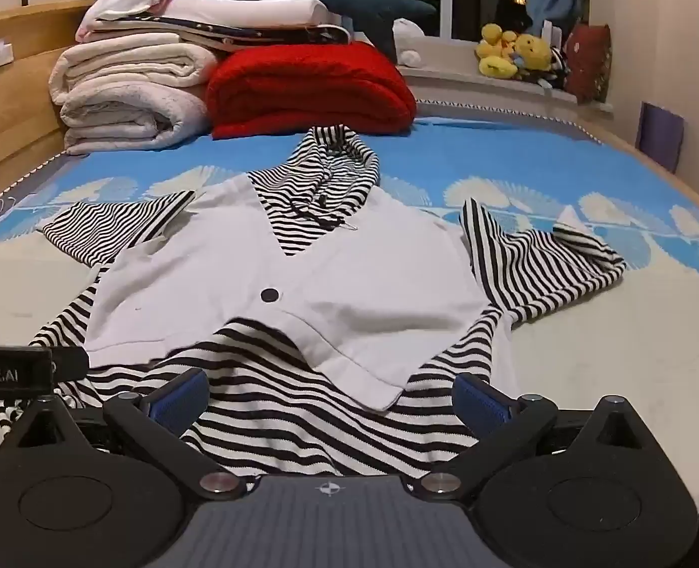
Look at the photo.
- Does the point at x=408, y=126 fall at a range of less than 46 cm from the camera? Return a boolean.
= false
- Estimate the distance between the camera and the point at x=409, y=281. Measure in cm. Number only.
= 43.3
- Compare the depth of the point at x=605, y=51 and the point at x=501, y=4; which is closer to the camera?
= point at x=605, y=51
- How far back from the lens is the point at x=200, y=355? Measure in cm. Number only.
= 28.7
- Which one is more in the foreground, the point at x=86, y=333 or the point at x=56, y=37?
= point at x=86, y=333
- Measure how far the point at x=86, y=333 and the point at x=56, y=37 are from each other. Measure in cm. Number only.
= 127.8
